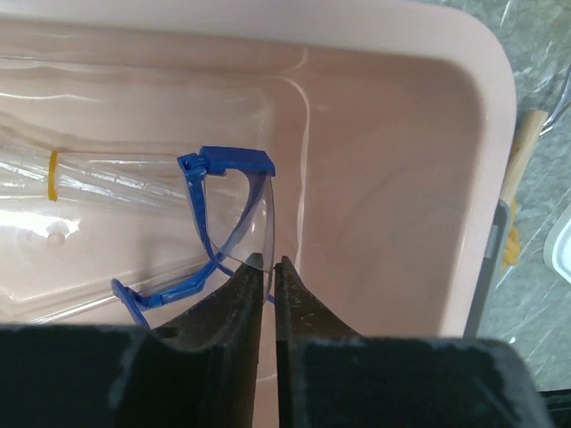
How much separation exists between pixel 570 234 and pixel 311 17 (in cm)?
38.2

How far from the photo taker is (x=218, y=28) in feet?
0.237

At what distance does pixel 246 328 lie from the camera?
100 mm

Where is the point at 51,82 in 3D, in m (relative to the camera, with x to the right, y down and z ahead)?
(-0.110, -0.062, 0.180)

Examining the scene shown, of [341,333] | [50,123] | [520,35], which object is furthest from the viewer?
[520,35]

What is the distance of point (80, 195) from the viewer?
0.199 m

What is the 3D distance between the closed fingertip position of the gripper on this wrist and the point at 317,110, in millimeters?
78

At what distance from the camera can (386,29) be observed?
8.3 centimetres

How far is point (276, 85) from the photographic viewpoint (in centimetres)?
20.0

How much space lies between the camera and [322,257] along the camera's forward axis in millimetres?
201

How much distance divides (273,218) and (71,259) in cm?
11.6

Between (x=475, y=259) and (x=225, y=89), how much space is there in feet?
0.511

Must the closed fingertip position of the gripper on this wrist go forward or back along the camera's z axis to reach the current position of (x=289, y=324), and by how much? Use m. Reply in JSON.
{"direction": "back", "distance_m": 0.067}

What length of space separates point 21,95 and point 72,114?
2.2 centimetres

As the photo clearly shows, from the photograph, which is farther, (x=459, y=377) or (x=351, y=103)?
(x=351, y=103)

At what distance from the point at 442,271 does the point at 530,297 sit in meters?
0.337

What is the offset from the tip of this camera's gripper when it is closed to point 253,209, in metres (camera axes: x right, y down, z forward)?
(-0.013, -0.021, 0.083)

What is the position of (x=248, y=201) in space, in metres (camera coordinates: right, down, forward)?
(-0.022, -0.008, 0.230)

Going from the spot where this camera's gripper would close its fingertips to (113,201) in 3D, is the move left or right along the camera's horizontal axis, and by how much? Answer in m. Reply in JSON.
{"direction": "left", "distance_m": 0.087}

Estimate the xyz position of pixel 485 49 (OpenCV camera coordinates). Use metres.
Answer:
(0.049, -0.040, 0.094)

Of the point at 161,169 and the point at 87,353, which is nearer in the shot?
the point at 87,353

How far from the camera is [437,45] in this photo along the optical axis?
8.9 centimetres

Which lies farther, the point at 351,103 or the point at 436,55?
the point at 351,103

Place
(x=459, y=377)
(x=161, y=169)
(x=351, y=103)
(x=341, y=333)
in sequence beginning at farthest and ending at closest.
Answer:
1. (x=161, y=169)
2. (x=351, y=103)
3. (x=341, y=333)
4. (x=459, y=377)

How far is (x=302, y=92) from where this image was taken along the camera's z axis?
7.44 inches

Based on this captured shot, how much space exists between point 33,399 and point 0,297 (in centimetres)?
22.4

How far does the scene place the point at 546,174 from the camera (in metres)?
0.333
